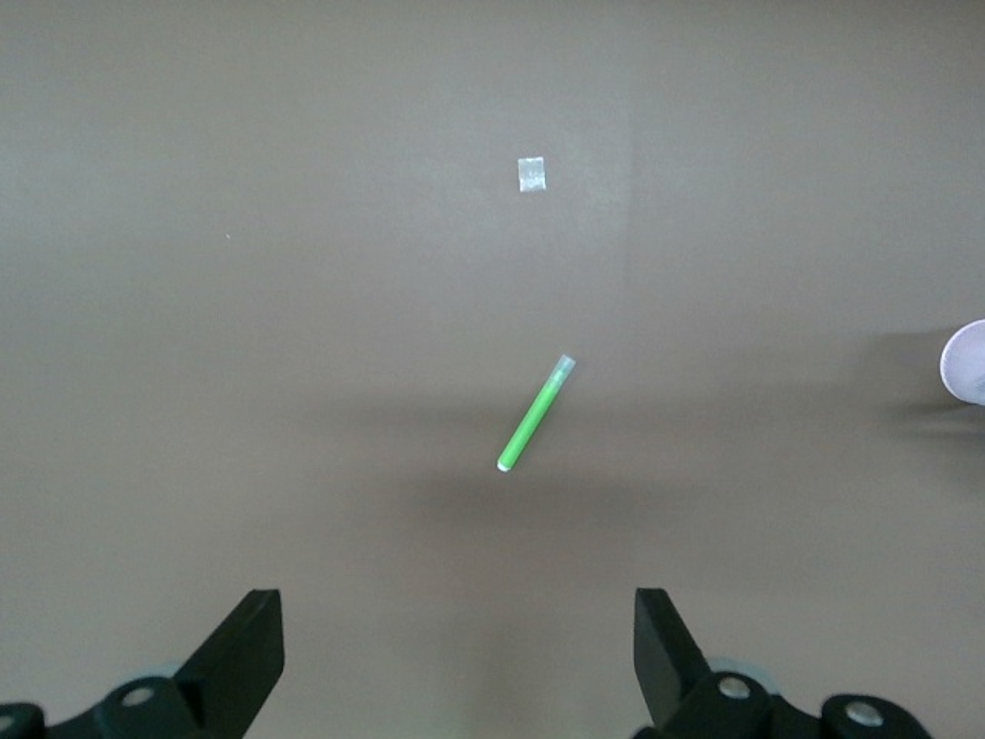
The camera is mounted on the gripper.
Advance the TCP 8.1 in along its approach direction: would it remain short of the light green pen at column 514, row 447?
yes
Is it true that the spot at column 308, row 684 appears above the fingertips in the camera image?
no
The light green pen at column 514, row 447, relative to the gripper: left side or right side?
right
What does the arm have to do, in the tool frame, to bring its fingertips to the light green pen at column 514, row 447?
1.1 in right / 1.8 in down / 16.8 in forward
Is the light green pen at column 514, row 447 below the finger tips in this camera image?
no
